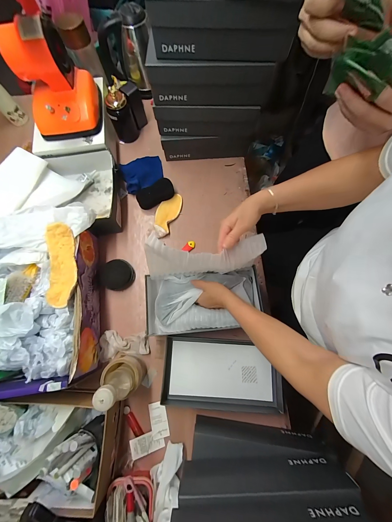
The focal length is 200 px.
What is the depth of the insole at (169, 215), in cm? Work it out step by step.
Edges: (179, 194), (156, 235)
Physical span ≈ 15.5 cm
Span in pixels = sqrt((179 - 156)^2 + (235 - 194)^2) = 47 px
Distance = focal length * physical span / span in pixels = 200 * 15.5 / 47 = 66.0 cm
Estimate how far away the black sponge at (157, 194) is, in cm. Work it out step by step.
Edges: (138, 203), (172, 184)
Physical span ≈ 13.0 cm
Span in pixels = sqrt((172 - 138)^2 + (203 - 184)^2) = 39 px
Distance = focal length * physical span / span in pixels = 200 * 13.0 / 39 = 66.7 cm
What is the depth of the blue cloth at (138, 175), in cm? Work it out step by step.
Edges: (123, 179), (162, 166)
Physical span ≈ 14.3 cm
Span in pixels = sqrt((162 - 123)^2 + (179 - 166)^2) = 41 px
Distance = focal length * physical span / span in pixels = 200 * 14.3 / 41 = 69.8 cm
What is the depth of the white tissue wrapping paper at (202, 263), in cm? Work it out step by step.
Edges: (144, 250), (265, 250)
Physical span ≈ 27.6 cm
Span in pixels = 265 - 144 = 121 px
Distance = focal length * physical span / span in pixels = 200 * 27.6 / 121 = 45.6 cm
